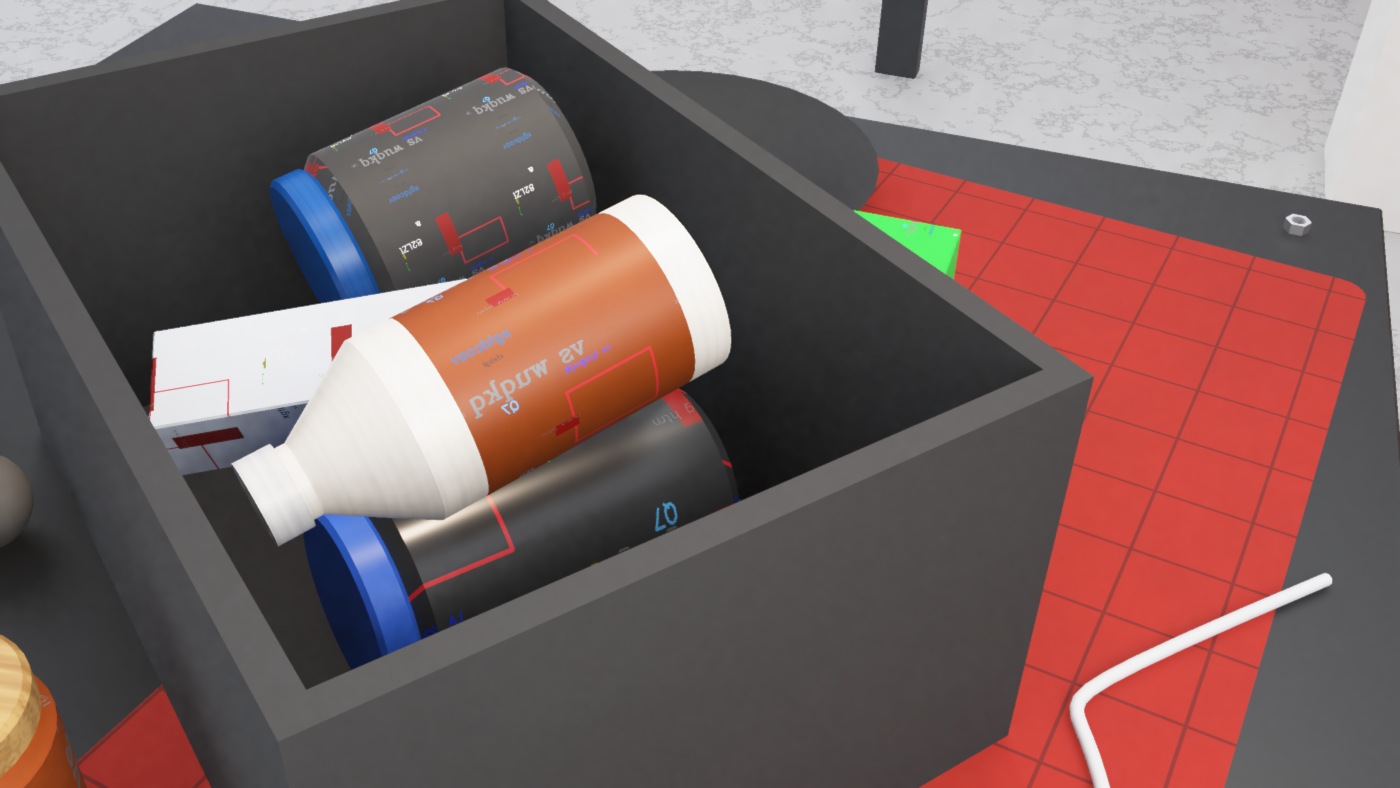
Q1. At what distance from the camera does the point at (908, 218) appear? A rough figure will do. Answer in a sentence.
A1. I'd say 85 centimeters.

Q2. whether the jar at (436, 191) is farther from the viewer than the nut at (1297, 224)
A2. No.

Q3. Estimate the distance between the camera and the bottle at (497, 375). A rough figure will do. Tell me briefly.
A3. 45 centimeters from the camera.

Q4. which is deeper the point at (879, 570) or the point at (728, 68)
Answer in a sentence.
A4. The farther one is the point at (728, 68).

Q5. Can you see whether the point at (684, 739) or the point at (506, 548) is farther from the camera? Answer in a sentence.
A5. The point at (506, 548) is more distant.

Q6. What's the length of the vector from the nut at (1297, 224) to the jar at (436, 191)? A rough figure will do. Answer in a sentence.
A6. I get 54 centimeters.

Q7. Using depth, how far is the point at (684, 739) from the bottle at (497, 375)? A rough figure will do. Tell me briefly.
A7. Approximately 13 centimeters.

